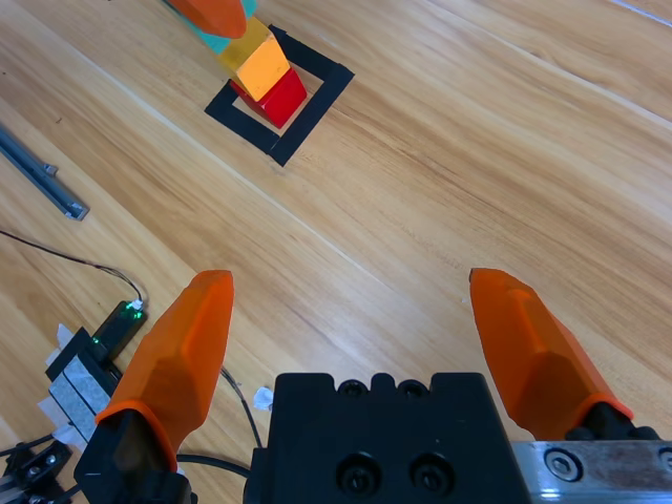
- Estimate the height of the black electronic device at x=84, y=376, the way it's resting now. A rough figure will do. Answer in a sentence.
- Its top is 2 cm up.
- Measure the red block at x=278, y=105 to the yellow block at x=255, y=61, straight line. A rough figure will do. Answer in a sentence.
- My estimate is 5 cm.
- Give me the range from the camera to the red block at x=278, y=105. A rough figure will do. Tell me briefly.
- 34 cm, roughly.
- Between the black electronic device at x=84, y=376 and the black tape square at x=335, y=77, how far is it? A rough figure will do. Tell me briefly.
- 34 cm or so.
